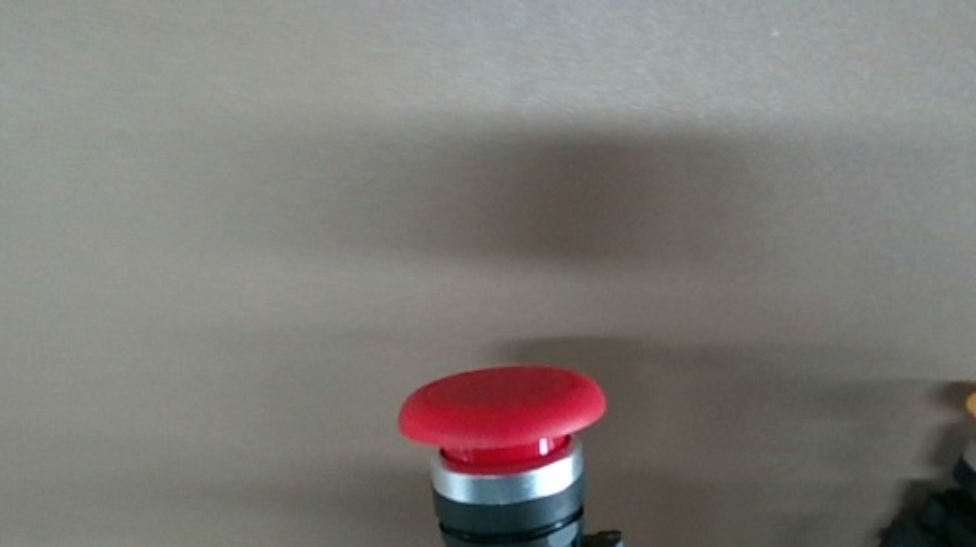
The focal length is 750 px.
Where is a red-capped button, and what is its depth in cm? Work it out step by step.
Pixel: (497, 416)
Edges: (401, 432), (603, 403)
Size in pixels = √((603 - 401)² + (432 - 403)²) = 204 px
Physical size ≈ 3.9 cm
Distance from the camera = focal length · physical size / size in pixels = 750 · 3.9 / 204 = 14.3 cm
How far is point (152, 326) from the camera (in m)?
0.204
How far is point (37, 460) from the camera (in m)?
0.218
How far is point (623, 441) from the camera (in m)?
0.206
